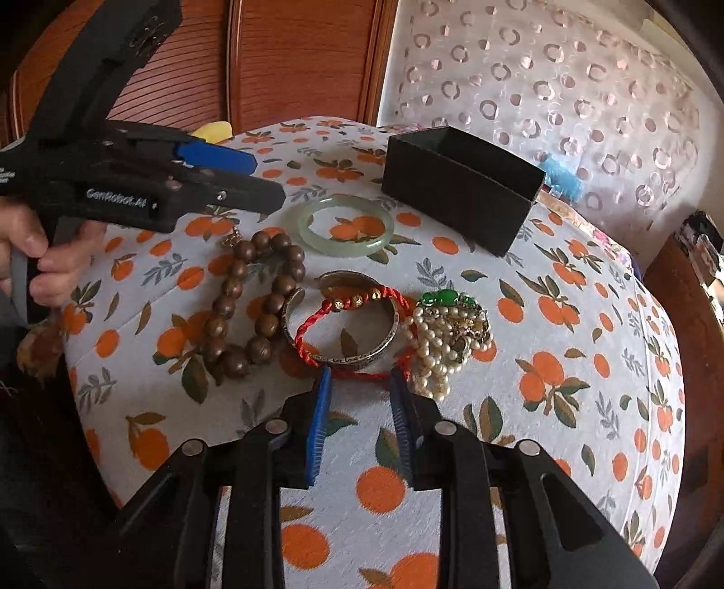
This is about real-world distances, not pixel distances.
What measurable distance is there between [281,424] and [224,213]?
19.5 cm

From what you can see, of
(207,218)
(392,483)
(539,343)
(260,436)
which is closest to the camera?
(260,436)

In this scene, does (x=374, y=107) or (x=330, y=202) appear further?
(x=374, y=107)

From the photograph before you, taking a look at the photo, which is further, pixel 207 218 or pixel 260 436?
pixel 207 218

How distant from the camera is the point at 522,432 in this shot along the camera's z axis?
118mm

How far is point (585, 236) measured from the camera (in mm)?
260

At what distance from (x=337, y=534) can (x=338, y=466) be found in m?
0.031

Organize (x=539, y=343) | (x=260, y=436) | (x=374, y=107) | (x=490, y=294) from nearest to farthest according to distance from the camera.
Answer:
(x=260, y=436) < (x=539, y=343) < (x=490, y=294) < (x=374, y=107)

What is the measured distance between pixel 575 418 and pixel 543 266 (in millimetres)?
139

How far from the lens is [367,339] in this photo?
0.146 metres

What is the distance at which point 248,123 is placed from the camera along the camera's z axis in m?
0.752

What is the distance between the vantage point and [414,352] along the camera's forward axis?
138 mm

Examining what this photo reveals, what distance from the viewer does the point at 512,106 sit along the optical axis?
1321 mm

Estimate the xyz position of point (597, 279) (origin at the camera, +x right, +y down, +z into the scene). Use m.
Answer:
(0.251, -0.027, 0.214)

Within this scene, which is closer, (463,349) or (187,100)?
(463,349)

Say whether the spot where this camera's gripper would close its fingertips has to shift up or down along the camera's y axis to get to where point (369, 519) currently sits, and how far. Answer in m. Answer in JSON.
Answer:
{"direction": "down", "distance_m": 0.052}

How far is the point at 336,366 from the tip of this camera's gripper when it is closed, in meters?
0.014

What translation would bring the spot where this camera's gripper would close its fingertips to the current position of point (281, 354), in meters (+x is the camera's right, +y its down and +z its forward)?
(-0.041, -0.012, 0.005)

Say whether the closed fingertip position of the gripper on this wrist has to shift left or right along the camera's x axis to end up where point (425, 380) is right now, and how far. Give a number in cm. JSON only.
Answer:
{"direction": "right", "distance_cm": 3.0}

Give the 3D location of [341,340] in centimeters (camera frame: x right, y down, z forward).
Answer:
(-1.0, 1.8, 14.4)

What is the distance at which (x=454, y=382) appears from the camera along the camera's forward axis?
0.135 metres

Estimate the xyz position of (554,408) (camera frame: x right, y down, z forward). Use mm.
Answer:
(115, 61, 127)

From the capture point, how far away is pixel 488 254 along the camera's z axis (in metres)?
0.206

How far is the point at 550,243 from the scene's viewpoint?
23.8 cm

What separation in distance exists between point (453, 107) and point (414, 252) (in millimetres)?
2091

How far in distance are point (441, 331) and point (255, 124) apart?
996 mm

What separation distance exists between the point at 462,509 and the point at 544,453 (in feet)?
0.114
